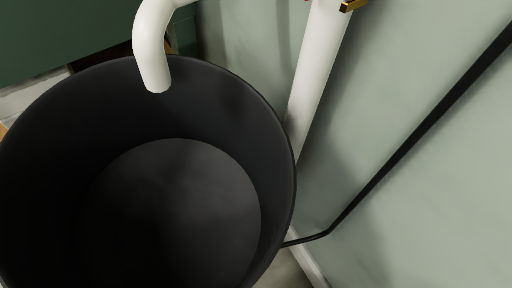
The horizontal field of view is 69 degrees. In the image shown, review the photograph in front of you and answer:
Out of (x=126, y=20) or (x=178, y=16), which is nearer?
(x=126, y=20)

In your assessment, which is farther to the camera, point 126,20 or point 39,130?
point 126,20

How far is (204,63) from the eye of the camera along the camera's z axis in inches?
19.31

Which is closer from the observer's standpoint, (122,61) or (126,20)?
(122,61)

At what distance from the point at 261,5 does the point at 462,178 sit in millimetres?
356

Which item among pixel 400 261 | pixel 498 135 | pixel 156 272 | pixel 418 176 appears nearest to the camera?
pixel 498 135

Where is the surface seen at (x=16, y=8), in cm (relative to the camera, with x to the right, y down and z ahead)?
(-37.5, -21.2, 58.7)

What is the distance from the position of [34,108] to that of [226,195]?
1.017 feet

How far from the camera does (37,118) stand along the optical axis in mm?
457

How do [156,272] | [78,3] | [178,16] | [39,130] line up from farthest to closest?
[178,16], [78,3], [156,272], [39,130]

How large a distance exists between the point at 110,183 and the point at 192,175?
0.438 feet

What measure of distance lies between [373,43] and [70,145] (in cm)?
42.1

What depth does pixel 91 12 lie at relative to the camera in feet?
2.17

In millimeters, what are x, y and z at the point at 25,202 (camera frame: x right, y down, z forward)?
(-281, 71, 456)

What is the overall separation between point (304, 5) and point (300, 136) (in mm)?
184

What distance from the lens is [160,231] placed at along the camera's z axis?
1.959ft

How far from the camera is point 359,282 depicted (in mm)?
703

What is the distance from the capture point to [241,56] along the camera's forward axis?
2.326ft

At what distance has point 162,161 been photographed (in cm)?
64.6

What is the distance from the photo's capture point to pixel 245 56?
0.69 m

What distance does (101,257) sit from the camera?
22.26 inches

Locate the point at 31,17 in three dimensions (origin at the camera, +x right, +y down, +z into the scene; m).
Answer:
(-0.366, -0.206, 0.611)

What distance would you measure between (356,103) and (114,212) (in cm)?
41.6
